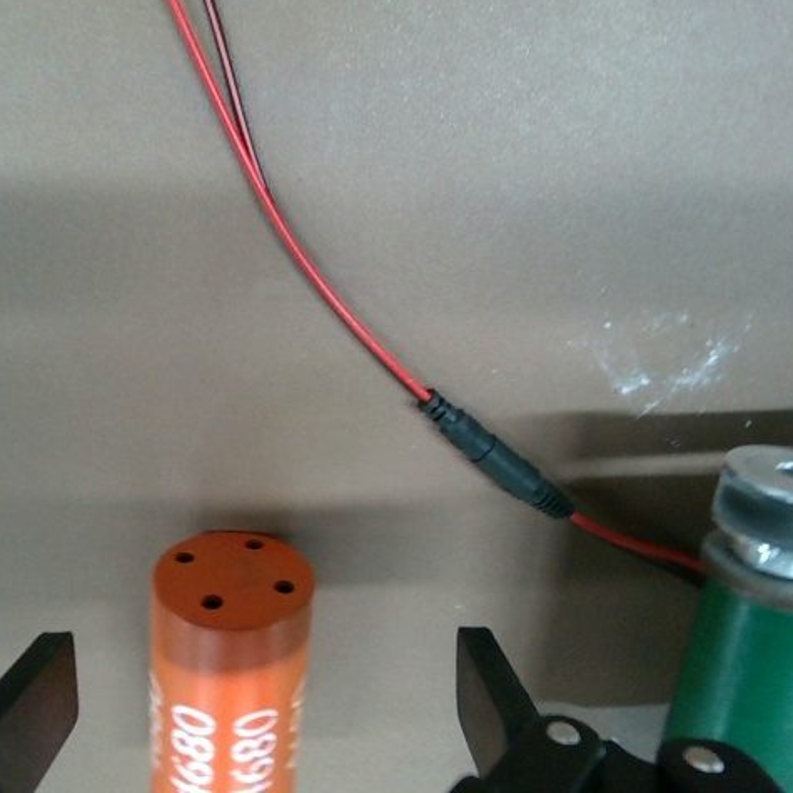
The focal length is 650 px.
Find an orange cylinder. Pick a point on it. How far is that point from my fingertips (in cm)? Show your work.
Where the fingertips would meet: at (270, 644), depth ≈ 16.4 cm
Orange cylinder: at (232, 591), depth ≈ 17.2 cm
Forward = object depth - fingertip depth = 17.2 - 16.4 = 0.8 cm
Right of the fingertips ≈ -1.0 cm
Down from the fingertips ≈ -1.1 cm
Distance = √(forward² + right² + down²) = √(0.8² + (-1.0)² + (-1.1)²) = 1.7 cm
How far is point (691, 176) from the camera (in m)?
0.170
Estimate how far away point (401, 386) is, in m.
0.186
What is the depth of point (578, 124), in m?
0.164
